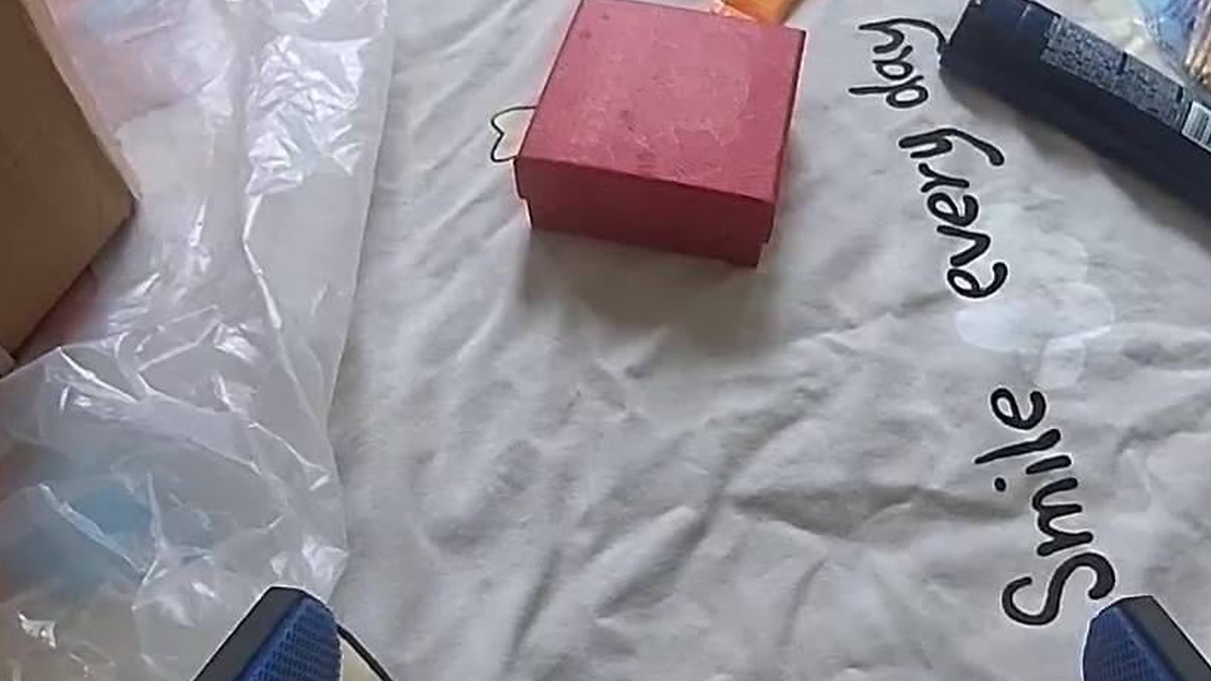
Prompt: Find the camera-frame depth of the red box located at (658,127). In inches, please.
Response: 9.3 in from the camera.

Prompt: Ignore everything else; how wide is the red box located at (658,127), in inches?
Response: About 2.7 in across.

